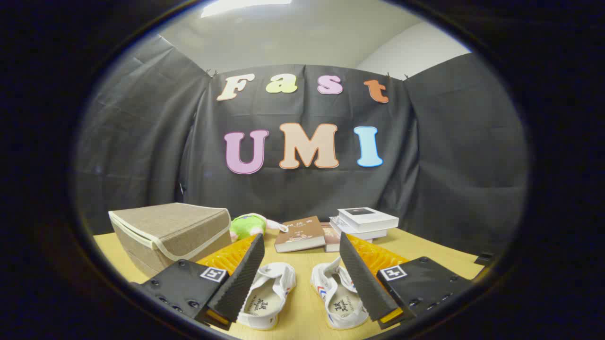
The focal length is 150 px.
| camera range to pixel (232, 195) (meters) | 0.92 |
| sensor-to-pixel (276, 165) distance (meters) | 0.94 |
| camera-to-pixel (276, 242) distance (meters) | 0.45 |
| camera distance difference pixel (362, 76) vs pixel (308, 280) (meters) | 0.69 |
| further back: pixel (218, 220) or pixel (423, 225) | pixel (423, 225) |
